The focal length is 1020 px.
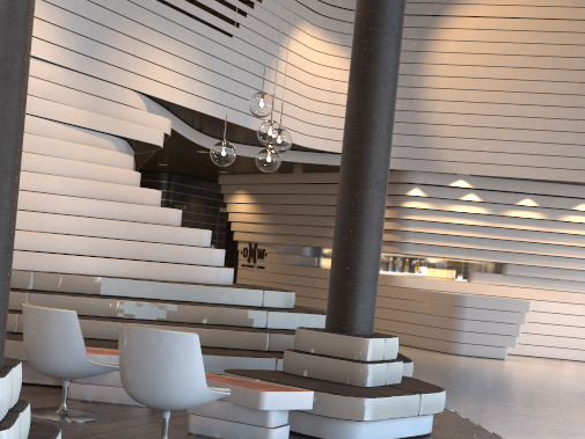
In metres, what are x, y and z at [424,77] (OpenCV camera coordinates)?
(1.97, -2.13, 15.73)

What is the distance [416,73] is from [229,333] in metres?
7.83

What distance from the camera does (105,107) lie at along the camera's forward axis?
34.7ft

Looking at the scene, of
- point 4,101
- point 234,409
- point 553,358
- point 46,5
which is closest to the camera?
point 4,101

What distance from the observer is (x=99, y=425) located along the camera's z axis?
22.1 ft

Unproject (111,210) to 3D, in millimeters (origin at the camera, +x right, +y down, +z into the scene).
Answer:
(-1728, -89, 9683)

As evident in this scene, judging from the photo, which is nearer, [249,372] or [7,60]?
[7,60]

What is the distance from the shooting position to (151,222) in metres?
9.98

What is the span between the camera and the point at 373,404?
6.96 m

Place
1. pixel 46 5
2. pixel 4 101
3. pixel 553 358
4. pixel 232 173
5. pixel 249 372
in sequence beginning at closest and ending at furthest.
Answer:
1. pixel 4 101
2. pixel 249 372
3. pixel 46 5
4. pixel 553 358
5. pixel 232 173

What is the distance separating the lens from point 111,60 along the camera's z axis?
1061cm

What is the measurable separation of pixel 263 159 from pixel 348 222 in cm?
131

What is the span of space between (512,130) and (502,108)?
1.19 feet

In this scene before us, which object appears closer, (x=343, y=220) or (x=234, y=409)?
(x=234, y=409)

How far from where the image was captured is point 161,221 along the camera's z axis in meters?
10.1

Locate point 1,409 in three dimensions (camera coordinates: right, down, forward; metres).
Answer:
(-1.08, 0.70, 3.68)

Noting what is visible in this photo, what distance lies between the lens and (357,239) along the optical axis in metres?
7.76

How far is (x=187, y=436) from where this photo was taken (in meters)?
6.70

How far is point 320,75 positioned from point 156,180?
612cm

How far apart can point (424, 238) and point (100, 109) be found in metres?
7.25

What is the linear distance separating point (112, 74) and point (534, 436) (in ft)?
18.2

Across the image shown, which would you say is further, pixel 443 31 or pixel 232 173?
pixel 232 173

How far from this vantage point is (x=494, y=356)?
50.6 feet
